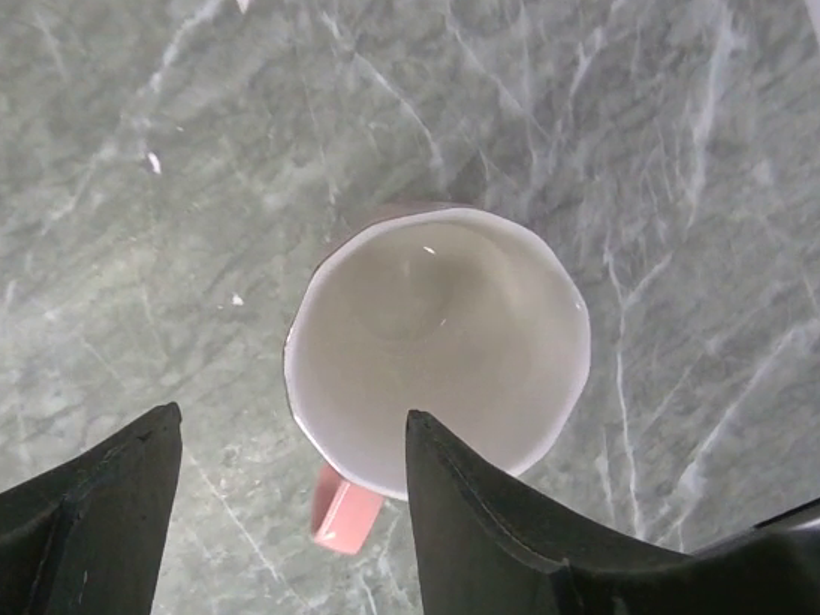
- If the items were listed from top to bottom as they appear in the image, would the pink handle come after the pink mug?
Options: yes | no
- yes
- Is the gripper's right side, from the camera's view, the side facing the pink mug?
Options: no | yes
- yes
